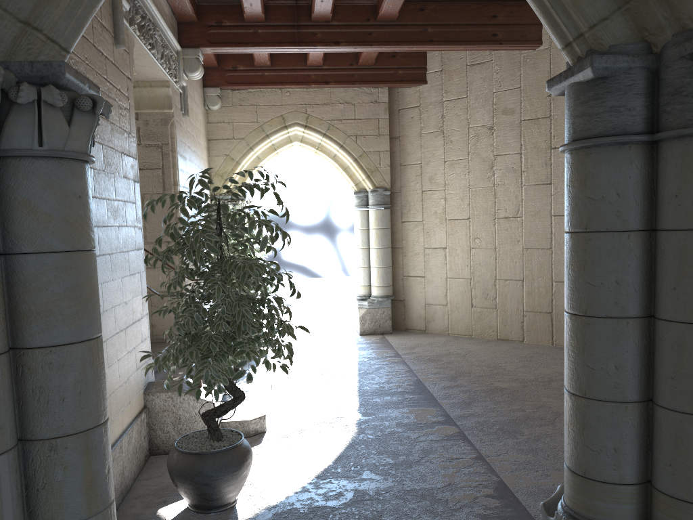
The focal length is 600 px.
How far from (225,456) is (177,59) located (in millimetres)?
3692

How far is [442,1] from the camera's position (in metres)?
5.44

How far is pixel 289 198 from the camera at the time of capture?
892 cm

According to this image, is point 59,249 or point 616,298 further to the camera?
point 616,298

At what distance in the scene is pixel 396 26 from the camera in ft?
17.8

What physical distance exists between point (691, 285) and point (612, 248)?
0.21m

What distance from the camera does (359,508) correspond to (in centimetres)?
283

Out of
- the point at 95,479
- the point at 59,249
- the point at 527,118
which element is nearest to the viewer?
the point at 59,249

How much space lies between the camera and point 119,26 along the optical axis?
3.27m

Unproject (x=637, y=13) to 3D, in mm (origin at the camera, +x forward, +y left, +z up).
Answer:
(1511, -732, 692)

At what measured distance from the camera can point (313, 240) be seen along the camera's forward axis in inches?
355

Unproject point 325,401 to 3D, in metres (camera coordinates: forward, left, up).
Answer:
(4.58, 0.16, -0.87)

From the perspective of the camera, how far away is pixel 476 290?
683cm

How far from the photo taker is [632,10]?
59.7 inches

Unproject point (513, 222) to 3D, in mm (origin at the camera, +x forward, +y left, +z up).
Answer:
(6465, -1806, 706)

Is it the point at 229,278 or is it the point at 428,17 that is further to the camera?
the point at 428,17

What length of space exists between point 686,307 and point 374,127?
5948 millimetres

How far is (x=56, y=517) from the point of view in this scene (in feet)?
4.98

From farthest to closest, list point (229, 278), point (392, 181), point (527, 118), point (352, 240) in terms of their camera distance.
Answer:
1. point (352, 240)
2. point (392, 181)
3. point (527, 118)
4. point (229, 278)

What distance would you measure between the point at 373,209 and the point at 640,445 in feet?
18.8

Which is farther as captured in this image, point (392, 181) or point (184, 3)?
point (392, 181)

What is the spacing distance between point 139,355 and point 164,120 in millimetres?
2282

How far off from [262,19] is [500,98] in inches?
105
